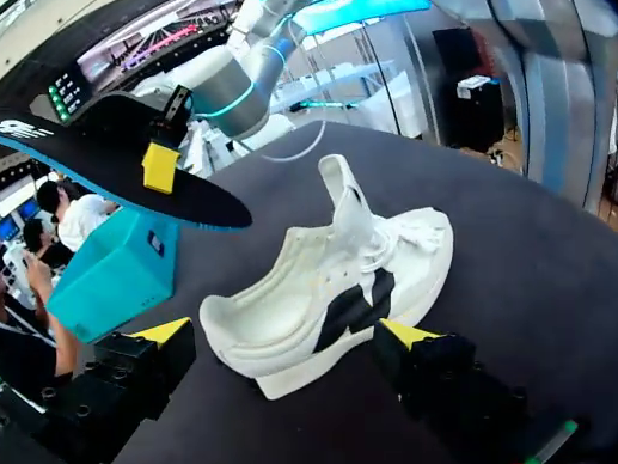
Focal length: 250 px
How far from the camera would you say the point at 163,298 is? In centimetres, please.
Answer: 41.2 centimetres
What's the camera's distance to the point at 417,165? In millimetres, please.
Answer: 468 millimetres
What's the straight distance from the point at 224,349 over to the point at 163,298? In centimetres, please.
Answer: 30.8 centimetres
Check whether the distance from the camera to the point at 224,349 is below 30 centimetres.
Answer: yes
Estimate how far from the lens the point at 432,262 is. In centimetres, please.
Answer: 23.1 centimetres
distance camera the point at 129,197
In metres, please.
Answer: 0.129 metres
